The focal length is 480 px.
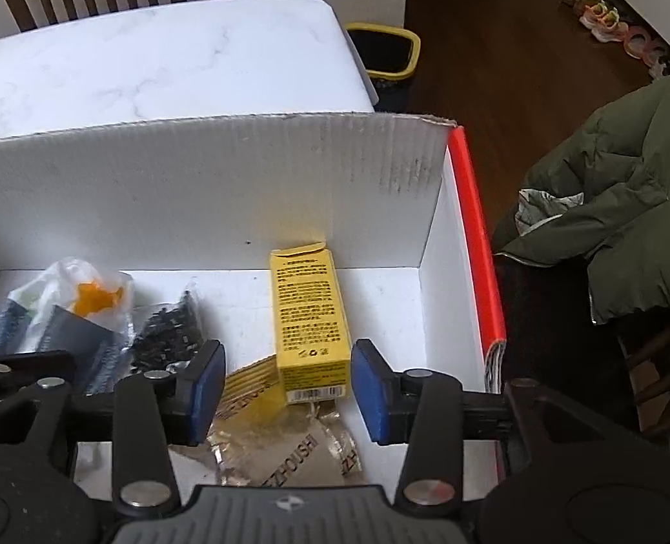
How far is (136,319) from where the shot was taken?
25.3 centimetres

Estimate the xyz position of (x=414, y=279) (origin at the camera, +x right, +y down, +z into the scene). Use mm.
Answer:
(45, 5, 268)

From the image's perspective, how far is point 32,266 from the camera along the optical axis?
10.48 inches

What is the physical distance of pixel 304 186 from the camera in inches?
8.51

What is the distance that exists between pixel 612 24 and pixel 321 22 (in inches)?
76.47

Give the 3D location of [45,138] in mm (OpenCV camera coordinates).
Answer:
(-129, -59, 183)

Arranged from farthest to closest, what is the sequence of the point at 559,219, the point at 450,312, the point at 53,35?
the point at 559,219 → the point at 53,35 → the point at 450,312

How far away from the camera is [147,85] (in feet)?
1.205

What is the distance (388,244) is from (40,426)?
0.204 meters

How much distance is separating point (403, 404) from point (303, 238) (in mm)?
158

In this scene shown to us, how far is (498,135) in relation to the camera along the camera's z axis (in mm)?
1400

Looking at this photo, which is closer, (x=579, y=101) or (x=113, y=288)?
(x=113, y=288)

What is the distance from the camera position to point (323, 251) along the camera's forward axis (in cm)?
24.1

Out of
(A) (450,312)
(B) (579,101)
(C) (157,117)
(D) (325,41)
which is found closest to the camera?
(A) (450,312)

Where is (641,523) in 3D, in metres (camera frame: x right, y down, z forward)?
(0.041, 0.033, 0.048)

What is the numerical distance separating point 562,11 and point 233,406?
236.3 centimetres

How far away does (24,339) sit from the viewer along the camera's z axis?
7.62 inches

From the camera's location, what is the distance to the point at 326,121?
185mm

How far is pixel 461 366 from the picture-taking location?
173mm

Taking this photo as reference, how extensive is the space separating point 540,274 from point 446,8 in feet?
5.419

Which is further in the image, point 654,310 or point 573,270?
point 573,270

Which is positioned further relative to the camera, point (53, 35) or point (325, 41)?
point (53, 35)

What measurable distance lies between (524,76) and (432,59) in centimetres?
35.1
